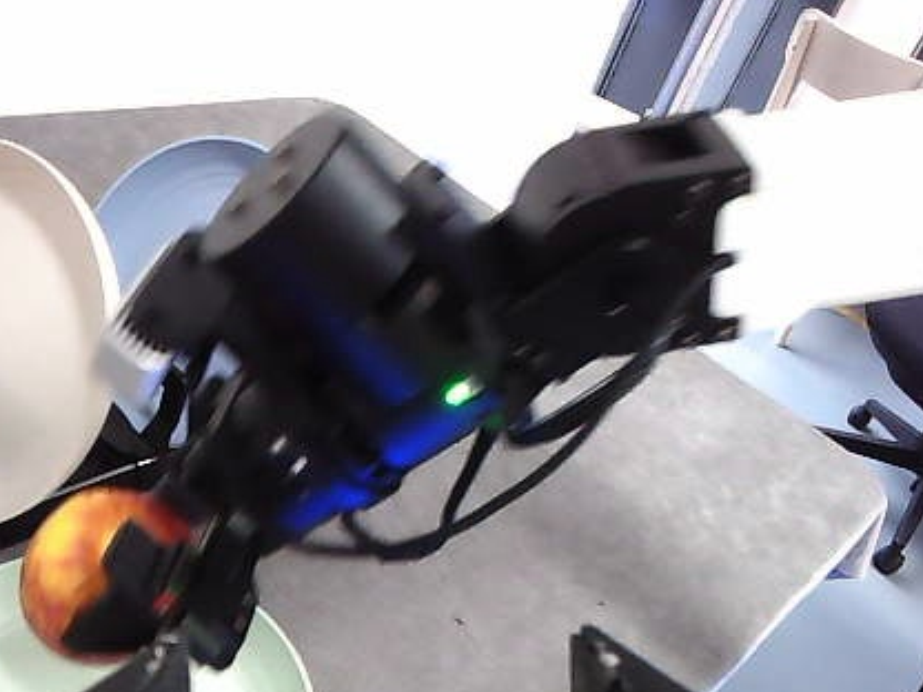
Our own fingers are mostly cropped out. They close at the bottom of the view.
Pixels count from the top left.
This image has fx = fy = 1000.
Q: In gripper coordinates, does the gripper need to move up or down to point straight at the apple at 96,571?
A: down
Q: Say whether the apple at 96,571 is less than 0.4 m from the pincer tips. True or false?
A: true
